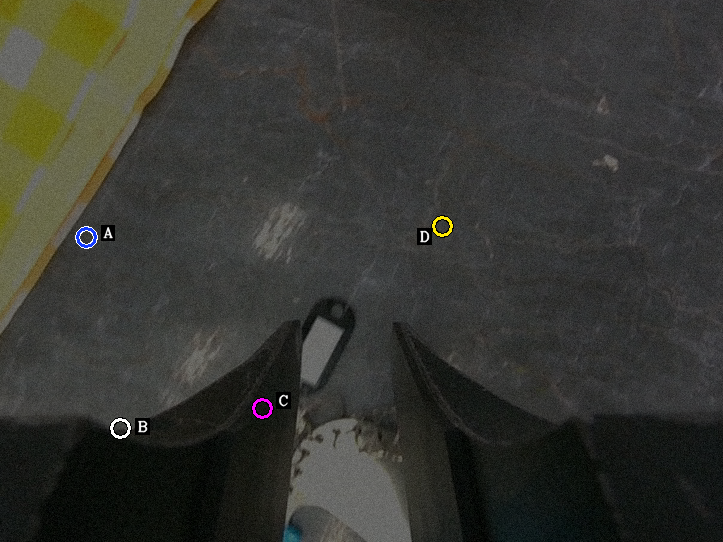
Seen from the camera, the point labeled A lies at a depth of 9.0 in.
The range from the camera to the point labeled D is 8.5 in.
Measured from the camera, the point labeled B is 9.1 in away.
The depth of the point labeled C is 3.3 in.
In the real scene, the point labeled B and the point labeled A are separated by 3.8 in, point to point.
